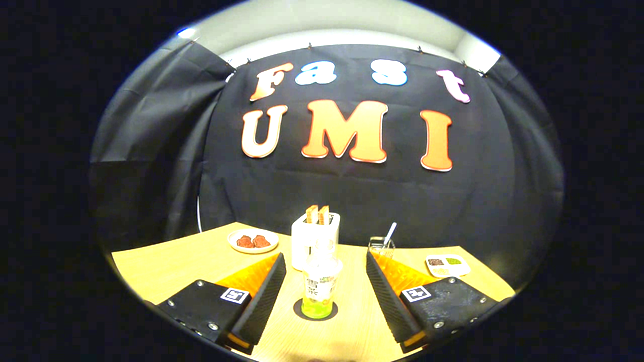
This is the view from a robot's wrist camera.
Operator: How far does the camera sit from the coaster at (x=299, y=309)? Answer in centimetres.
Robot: 21.7 cm
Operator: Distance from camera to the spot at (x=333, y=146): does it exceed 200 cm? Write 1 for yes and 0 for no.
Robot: 0
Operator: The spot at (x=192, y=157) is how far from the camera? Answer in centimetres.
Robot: 76.9 cm
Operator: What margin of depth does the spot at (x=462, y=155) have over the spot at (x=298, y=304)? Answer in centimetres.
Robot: 25.6 cm
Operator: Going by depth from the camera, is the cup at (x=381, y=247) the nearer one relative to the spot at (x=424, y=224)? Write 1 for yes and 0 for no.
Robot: 1
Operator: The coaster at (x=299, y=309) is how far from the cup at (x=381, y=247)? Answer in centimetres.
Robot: 30.1 cm
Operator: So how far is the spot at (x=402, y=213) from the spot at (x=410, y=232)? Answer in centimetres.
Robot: 9.7 cm
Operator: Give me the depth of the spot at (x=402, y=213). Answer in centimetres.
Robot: 56.3 cm
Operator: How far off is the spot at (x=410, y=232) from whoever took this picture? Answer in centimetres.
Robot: 55.7 cm
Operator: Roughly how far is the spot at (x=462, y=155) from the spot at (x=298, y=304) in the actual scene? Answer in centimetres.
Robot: 77.3 cm
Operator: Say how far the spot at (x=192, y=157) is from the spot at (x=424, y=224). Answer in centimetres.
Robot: 129.2 cm
